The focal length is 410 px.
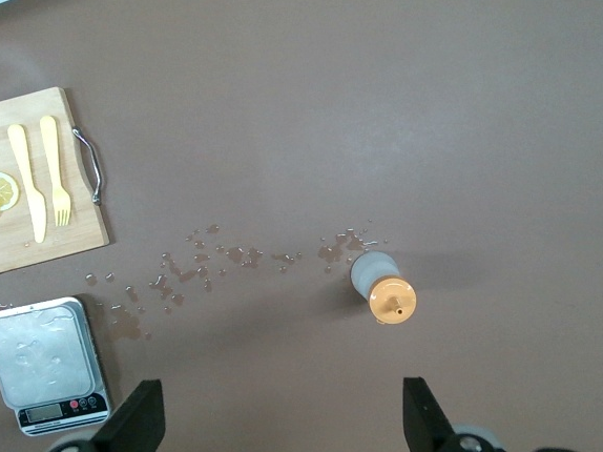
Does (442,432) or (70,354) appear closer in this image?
(442,432)

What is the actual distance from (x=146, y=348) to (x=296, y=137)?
1.322ft

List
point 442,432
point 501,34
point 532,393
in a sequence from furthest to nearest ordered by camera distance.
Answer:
1. point 532,393
2. point 501,34
3. point 442,432

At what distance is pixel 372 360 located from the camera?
2.048 feet

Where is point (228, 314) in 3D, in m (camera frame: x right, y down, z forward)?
(-0.113, 0.138, 0.629)

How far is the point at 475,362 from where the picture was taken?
617 millimetres

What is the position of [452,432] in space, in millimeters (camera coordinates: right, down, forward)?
(43, 59, 113)

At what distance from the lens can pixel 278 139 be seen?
0.605 metres

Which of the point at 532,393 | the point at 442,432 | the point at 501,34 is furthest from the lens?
the point at 532,393

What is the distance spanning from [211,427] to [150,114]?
1.631ft

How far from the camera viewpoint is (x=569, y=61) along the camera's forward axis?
1.890ft

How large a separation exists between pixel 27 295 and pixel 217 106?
421 mm

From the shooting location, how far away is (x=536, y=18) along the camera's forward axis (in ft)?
1.883

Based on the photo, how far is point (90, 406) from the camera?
0.625 m

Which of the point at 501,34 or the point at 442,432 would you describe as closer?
the point at 442,432

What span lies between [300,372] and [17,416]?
0.445 metres

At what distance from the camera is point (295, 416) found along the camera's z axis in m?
0.637

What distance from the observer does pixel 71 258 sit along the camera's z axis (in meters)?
0.633

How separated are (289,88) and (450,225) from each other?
31.2cm

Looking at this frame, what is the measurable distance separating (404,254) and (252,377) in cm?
30.5

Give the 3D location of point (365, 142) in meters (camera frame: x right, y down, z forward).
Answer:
(0.094, -0.123, 0.599)

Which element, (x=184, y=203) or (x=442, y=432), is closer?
(x=442, y=432)

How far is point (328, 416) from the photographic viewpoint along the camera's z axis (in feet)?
2.082
